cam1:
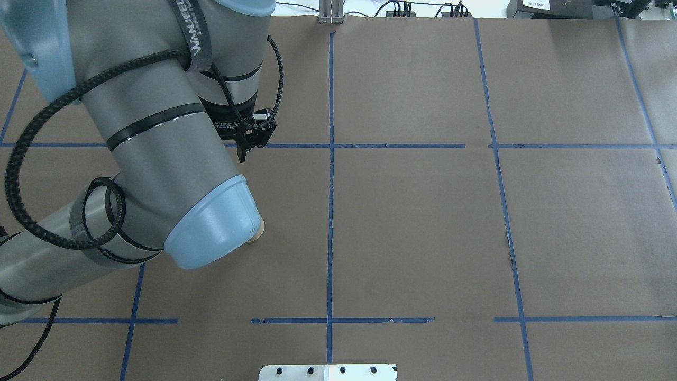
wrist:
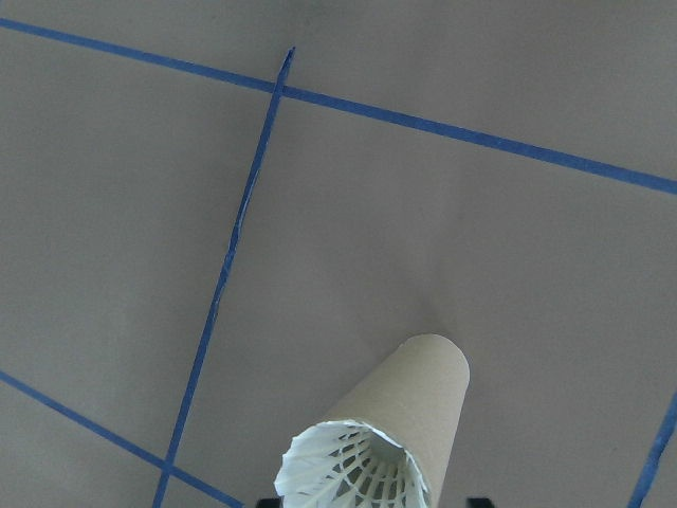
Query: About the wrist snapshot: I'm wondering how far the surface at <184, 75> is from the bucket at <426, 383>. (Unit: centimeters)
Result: 38.1 centimetres
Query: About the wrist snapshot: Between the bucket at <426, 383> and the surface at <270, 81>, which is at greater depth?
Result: the surface at <270, 81>
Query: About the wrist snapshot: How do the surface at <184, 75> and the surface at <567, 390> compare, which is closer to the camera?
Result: the surface at <567, 390>
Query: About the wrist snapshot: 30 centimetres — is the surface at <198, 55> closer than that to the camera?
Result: no
